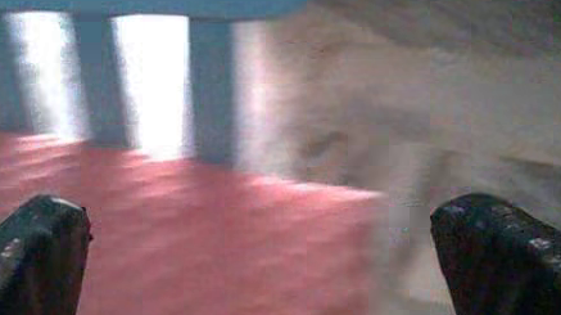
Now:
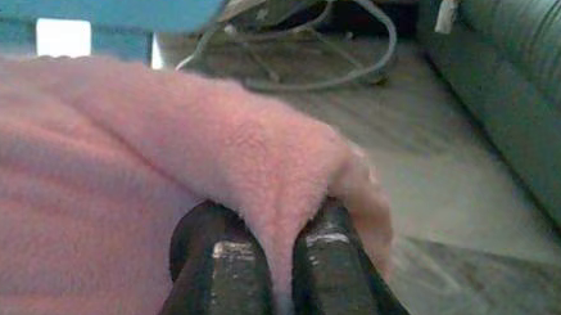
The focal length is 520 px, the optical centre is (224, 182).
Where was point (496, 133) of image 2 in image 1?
out of view
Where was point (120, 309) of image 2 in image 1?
out of view
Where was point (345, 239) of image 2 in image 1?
on the gripper
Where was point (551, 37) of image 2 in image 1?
out of view
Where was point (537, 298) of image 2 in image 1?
out of view
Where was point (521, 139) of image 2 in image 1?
out of view
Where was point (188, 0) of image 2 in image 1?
out of view
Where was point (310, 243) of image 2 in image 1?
on the gripper
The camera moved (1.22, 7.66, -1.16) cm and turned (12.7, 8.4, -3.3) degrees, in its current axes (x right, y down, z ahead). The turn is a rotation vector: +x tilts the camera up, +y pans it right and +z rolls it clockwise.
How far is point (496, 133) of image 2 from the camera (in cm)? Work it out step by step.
Same point in image 1: out of view, so can't triangulate
Estimated depth ≈ 102.0 cm
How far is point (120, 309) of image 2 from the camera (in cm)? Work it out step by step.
Same point in image 1: out of view, so can't triangulate
Estimated depth ≈ 9.4 cm
